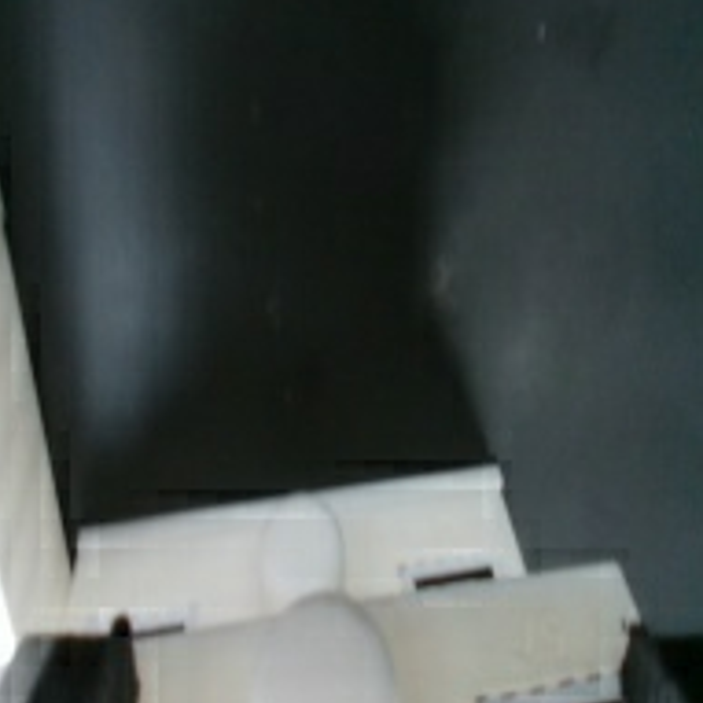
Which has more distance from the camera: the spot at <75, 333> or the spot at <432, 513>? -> the spot at <432, 513>
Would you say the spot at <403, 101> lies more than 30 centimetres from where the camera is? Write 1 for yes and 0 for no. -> 0
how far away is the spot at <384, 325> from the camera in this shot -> 14.4 centimetres
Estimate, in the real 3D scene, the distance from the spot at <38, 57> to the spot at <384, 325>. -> 8.1 centimetres
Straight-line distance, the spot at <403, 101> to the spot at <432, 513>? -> 6.1 centimetres
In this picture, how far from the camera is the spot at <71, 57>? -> 11.4 centimetres
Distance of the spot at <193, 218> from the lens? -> 12.8 centimetres
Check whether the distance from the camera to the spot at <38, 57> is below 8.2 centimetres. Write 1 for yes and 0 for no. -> 0
